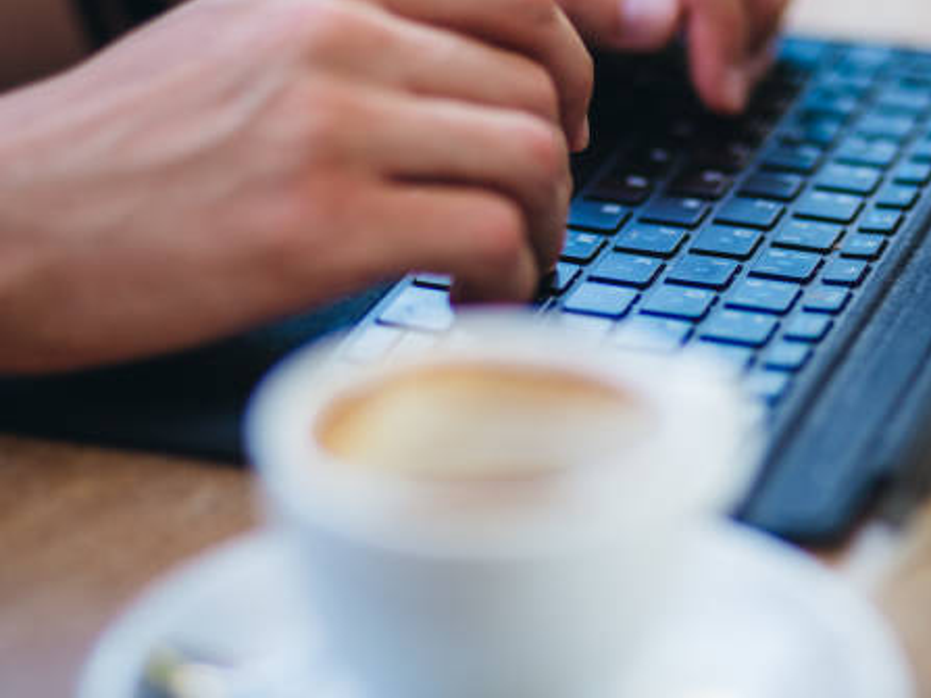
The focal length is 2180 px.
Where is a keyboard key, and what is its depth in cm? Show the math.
Pixel: (419, 309)
Edges: (382, 311), (450, 309)
Span in the image = √((450 - 382)² + (311 - 309)²) = 68 px
Physical span ≈ 1.7 cm
Depth = focal length · physical span / span in the image = 2180 · 1.7 / 68 = 54.5 cm
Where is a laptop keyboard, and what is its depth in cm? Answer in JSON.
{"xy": [746, 203], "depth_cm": 63.0}
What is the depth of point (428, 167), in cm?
52.4
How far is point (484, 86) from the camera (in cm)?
54.8
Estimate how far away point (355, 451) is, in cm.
40.9
